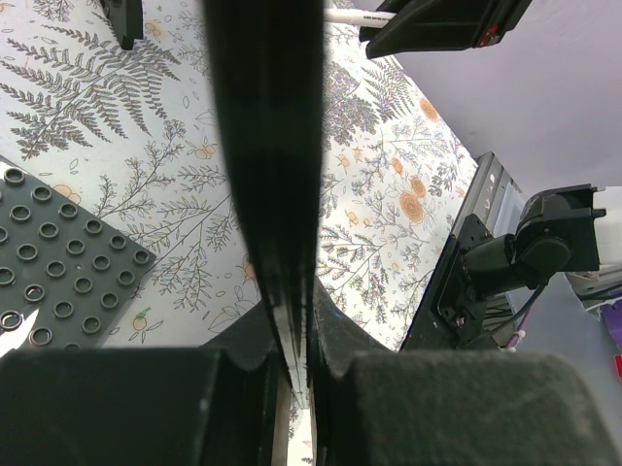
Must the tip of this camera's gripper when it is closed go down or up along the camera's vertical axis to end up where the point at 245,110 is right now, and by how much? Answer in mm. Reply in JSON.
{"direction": "up", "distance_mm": 31}

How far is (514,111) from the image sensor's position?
0.598m

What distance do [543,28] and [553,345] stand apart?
0.444 metres

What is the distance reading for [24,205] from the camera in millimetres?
206

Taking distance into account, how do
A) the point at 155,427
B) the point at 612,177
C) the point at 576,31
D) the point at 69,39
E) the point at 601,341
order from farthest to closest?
the point at 601,341, the point at 612,177, the point at 576,31, the point at 69,39, the point at 155,427

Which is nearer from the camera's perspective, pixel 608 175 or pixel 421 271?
pixel 421 271

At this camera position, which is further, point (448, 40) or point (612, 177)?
point (612, 177)

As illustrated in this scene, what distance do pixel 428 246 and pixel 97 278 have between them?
1.138 feet

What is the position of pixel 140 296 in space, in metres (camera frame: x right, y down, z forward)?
(-0.101, 0.037, 0.235)

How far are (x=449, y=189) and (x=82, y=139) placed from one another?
44.5cm

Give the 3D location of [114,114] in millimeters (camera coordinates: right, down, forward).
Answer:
(-136, -88, 272)

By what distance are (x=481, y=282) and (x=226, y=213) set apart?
312 millimetres

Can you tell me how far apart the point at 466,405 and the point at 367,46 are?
0.301 metres

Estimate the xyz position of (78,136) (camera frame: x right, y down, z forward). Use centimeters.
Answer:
(-15.0, -6.7, 25.1)

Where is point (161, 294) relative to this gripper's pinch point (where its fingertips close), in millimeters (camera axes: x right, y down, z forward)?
(-89, 19, 94)

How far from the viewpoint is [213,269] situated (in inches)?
10.70

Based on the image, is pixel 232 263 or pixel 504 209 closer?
pixel 232 263

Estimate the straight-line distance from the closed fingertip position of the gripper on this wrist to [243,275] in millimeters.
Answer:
143

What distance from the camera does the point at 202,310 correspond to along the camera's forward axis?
256mm

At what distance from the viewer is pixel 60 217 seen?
0.217 m

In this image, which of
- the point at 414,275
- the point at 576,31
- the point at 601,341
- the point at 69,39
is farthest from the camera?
the point at 601,341

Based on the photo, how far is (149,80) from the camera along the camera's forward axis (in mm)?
301

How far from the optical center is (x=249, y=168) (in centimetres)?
4.2

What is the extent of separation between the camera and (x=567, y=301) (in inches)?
24.51

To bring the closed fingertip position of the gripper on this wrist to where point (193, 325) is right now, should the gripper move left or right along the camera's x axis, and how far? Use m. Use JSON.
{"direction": "left", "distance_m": 0.070}

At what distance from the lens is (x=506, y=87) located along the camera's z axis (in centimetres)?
58.5

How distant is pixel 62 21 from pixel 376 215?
1.038 feet
